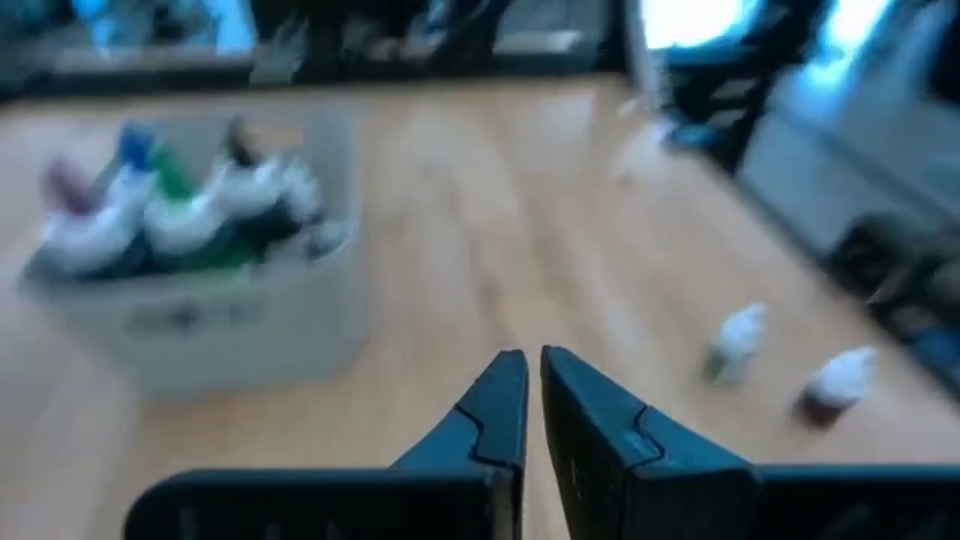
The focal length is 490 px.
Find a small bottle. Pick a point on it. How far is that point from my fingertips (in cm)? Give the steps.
Where the fingertips would meet: at (528, 361), depth: about 11.0 cm
Small bottle: at (741, 330), depth: about 24.2 cm
Ahead = object depth - fingertip depth = 24.2 - 11.0 = 13.2 cm
Right of the fingertips: about 11.9 cm
Down from the fingertips: about 0.8 cm
Straight-line distance = sqrt(ahead^2 + right^2 + down^2) = sqrt(13.2^2 + 11.9^2 + 0.8^2) = 17.8 cm
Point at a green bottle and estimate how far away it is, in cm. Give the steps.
Pixel: (191, 234)
Opposite edges: (151, 241), (212, 197)
Size in pixels = sqrt((212 - 151)^2 + (241 - 197)^2) = 75 px
Actual size: about 3.3 cm
Distance = focal length * actual size / size in pixels = 490 * 3.3 / 75 = 21.6 cm
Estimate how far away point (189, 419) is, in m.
0.248
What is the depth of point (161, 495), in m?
0.036
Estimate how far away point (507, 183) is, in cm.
42.7
